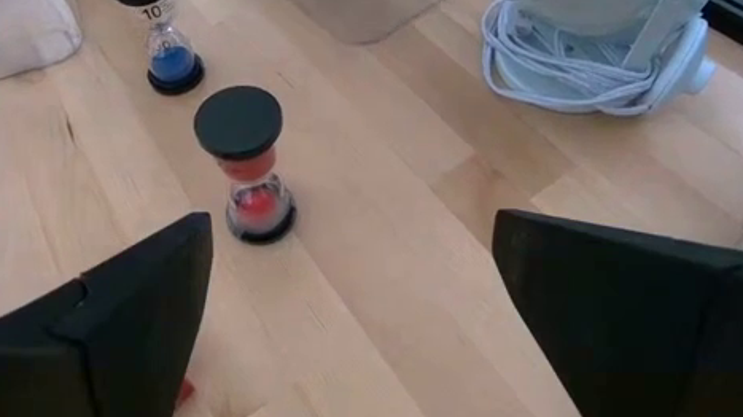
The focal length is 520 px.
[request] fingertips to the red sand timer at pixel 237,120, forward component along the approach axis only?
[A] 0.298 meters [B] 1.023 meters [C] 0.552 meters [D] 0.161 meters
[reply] D
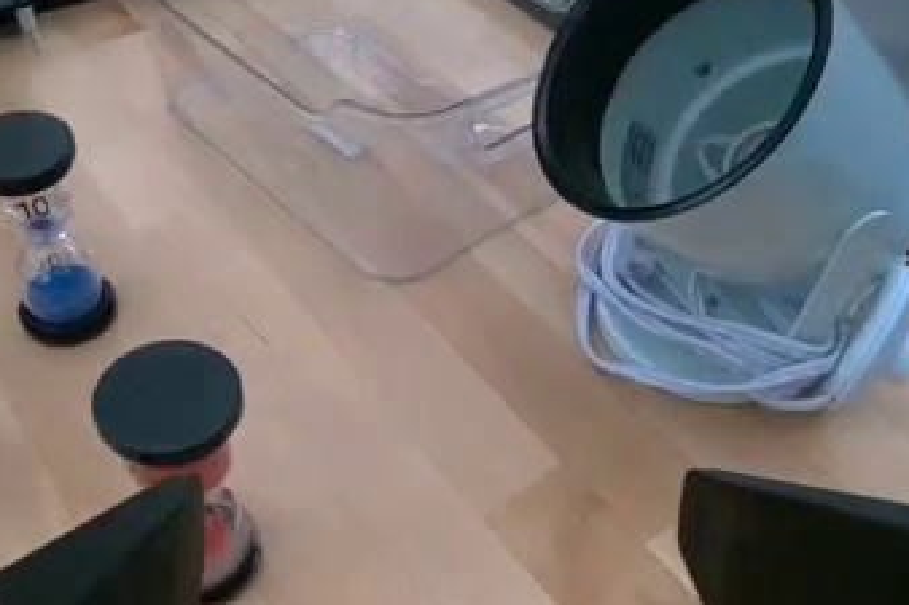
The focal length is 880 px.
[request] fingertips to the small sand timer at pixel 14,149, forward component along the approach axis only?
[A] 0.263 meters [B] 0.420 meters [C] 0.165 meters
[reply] A
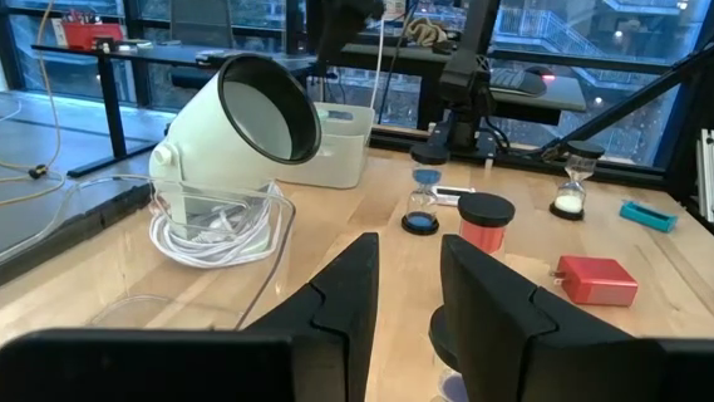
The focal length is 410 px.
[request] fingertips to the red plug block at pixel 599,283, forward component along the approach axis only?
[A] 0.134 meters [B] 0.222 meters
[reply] B
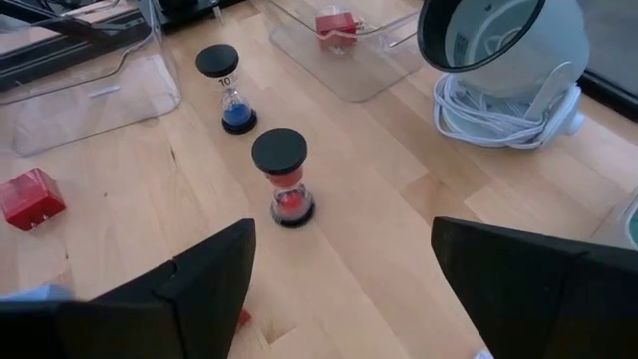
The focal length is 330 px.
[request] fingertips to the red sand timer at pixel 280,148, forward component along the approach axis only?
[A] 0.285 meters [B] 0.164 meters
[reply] B
